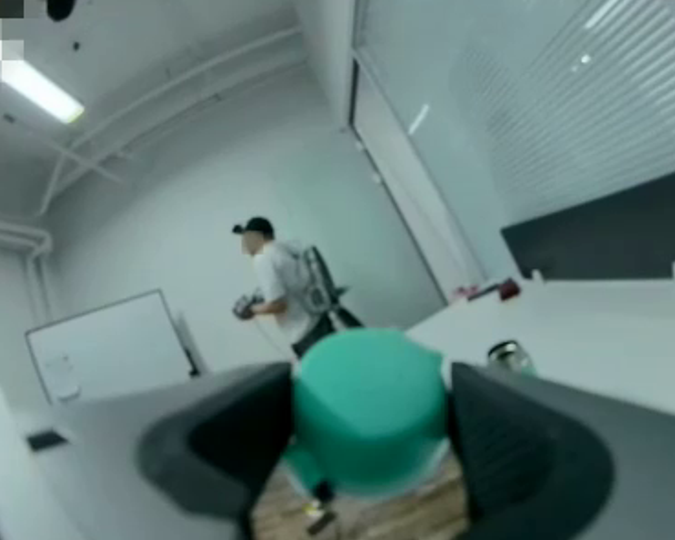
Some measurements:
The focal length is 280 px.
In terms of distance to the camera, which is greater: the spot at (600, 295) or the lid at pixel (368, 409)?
The spot at (600, 295)

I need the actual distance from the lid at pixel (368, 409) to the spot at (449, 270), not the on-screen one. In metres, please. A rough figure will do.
2.9 m

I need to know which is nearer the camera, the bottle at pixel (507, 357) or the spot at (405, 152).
The bottle at pixel (507, 357)

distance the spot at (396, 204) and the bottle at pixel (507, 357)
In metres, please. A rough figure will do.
2.2 m

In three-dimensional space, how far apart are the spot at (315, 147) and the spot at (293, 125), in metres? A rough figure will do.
0.6 m

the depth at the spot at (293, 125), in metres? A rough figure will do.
2.7 m

